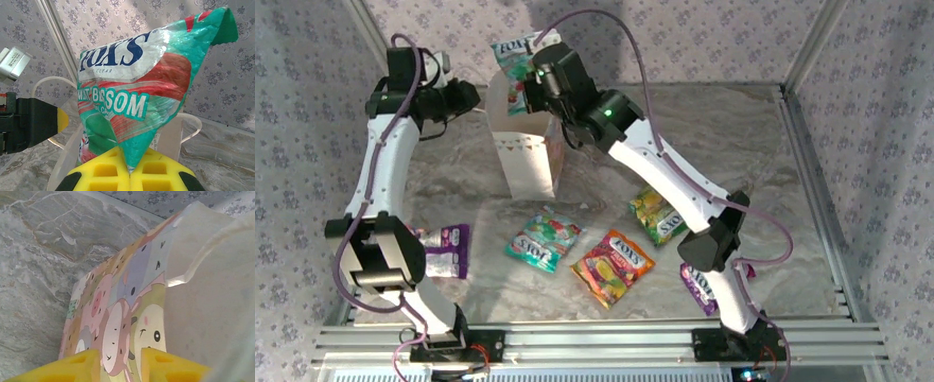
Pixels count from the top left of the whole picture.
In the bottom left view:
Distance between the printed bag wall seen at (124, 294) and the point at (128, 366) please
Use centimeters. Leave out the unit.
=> 5.5
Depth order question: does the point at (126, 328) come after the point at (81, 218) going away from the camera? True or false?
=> False
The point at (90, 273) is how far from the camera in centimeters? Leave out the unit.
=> 30.4
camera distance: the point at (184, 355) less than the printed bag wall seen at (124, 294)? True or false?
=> False
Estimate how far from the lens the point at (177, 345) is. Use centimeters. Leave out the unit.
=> 30.3
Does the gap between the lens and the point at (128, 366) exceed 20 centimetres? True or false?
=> False
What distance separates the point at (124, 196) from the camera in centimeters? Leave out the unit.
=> 47.3
